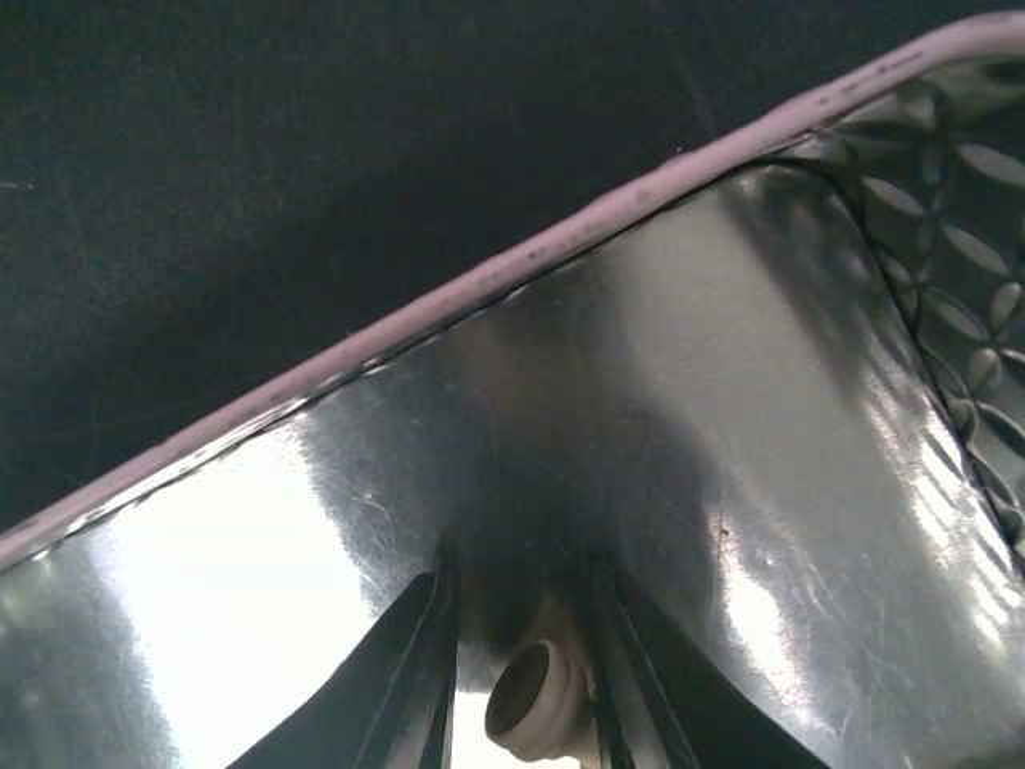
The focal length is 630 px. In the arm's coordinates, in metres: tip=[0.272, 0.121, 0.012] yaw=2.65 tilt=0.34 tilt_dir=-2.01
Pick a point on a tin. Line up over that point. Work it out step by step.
Tin: at (481, 289)
Where the gripper would land: (524, 596)
Error right in the image ≈ -0.006 m
Error up in the image ≈ 0.048 m
Image right, in the arm's axes = (cos(yaw), sin(yaw)) = (cos(2.65), sin(2.65)) = (-0.882, 0.472)
Image up, in the arm's axes = (-sin(yaw), cos(yaw)) = (-0.472, -0.882)
Move = error right × image right + error up × image up = -0.006 × (-0.882, 0.472) + 0.048 × (-0.472, -0.882) = (-0.017, -0.045) m
Goal = tip + move = (0.272, 0.121) + (-0.017, -0.045) = (0.255, 0.076) m
Distance to move = √((-0.017)² + (-0.045)²) = 0.048 m
Lined up before the move (within 0.02 m)? 0.048 ≥ 0.02, so no
